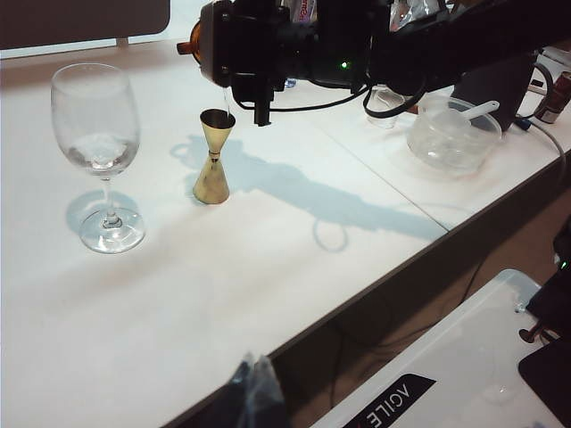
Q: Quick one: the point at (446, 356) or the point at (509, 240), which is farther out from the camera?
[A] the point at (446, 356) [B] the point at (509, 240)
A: [B] the point at (509, 240)
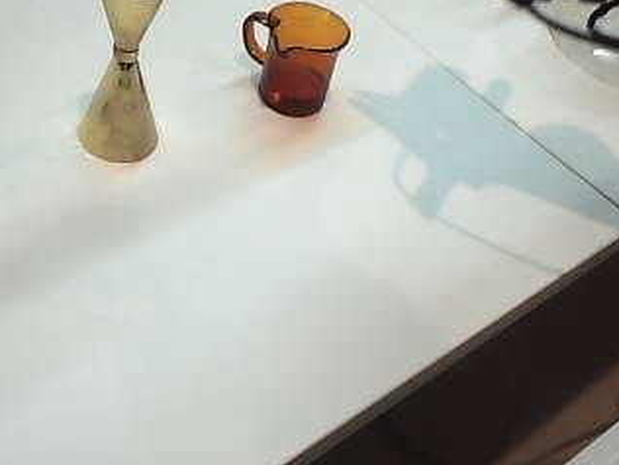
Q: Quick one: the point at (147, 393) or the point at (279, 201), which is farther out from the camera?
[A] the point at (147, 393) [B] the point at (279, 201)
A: [B] the point at (279, 201)
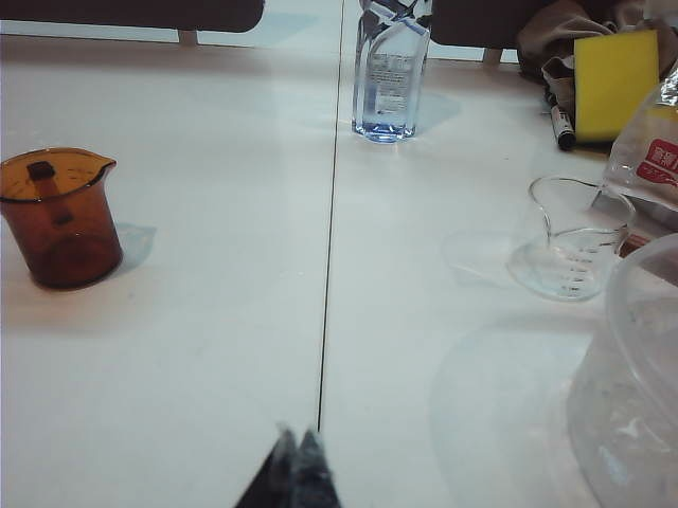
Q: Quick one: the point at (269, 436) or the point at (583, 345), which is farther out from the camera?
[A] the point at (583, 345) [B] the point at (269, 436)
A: [A] the point at (583, 345)
